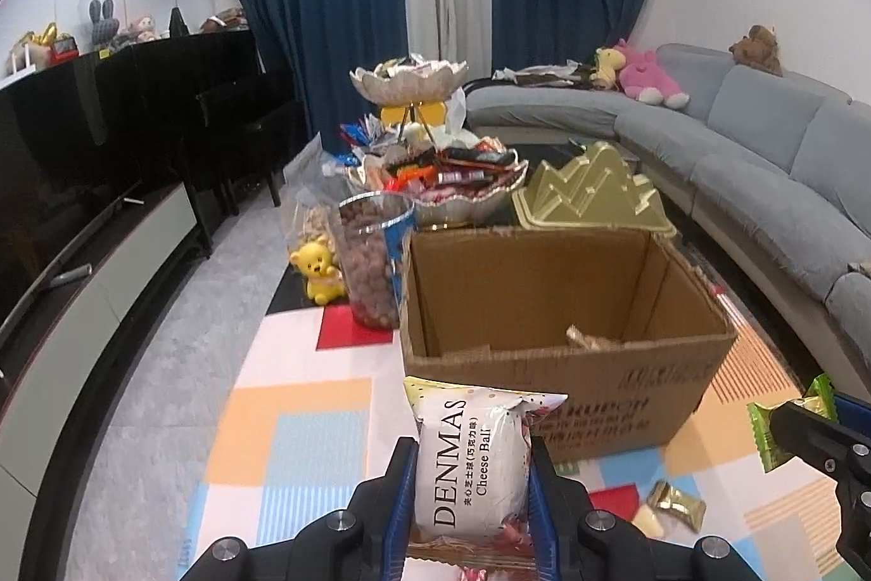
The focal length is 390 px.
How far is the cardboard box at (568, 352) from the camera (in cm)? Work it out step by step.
True span ≈ 19.9 cm
Edge pixels: (567, 231), (569, 459)
Apparent span = sqrt((569 - 567)^2 + (459 - 231)^2) = 228 px
Depth = focal length * true span / apparent span = 390 * 19.9 / 228 = 34.0 cm
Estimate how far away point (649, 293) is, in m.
0.354
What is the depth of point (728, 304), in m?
0.490
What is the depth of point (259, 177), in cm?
201.4
